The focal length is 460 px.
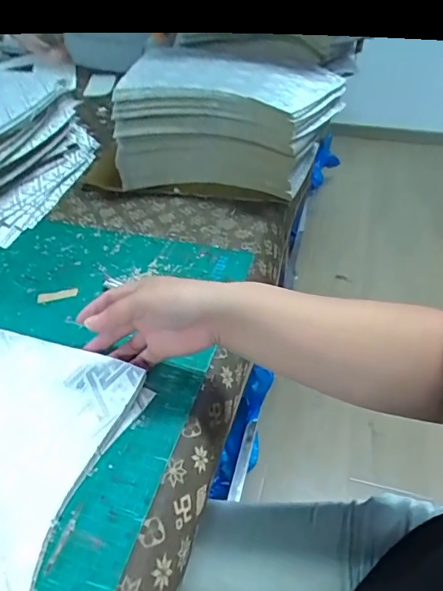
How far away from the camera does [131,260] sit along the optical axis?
0.582 metres

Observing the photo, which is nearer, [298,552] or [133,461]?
[133,461]

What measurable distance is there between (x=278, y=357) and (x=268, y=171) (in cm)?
35.5

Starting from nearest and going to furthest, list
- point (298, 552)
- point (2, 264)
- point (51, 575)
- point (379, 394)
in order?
point (51, 575) < point (379, 394) < point (298, 552) < point (2, 264)

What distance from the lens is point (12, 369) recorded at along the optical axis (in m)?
0.444

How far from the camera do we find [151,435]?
0.399 metres

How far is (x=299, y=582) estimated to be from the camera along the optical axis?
0.427 m

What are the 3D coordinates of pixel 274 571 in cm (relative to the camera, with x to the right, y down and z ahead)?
(5.0, 26.1, 43.6)

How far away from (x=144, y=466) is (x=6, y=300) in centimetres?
27.7

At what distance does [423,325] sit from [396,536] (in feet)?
0.733

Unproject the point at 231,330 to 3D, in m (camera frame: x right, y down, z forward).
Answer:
(0.008, 0.030, 0.384)

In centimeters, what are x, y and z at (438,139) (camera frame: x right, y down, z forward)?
(96.2, -69.3, 204.5)

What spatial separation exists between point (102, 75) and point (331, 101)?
730 millimetres

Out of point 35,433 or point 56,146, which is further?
point 56,146

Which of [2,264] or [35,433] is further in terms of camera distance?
[2,264]

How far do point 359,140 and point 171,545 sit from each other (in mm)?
1826

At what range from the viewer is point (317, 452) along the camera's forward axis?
48.06 inches

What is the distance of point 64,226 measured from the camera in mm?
652

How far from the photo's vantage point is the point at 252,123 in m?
0.593

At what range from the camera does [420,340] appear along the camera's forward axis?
0.380 m

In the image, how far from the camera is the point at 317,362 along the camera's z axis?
1.279ft

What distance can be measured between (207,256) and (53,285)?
7.38 inches

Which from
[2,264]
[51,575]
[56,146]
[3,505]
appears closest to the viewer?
[51,575]
